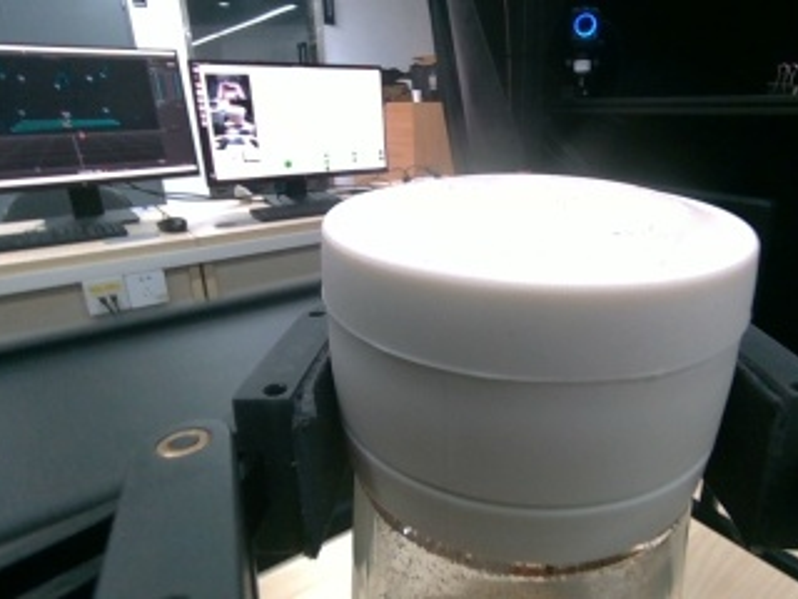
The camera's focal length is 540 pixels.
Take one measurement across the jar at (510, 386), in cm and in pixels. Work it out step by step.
Real size: about 5.2 cm
Edge pixels: (337, 386), (729, 386)
Size in pixels = 729 - 337 = 392 px
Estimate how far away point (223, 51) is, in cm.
319.2
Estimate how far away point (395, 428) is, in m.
0.066
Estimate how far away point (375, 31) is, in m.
3.671
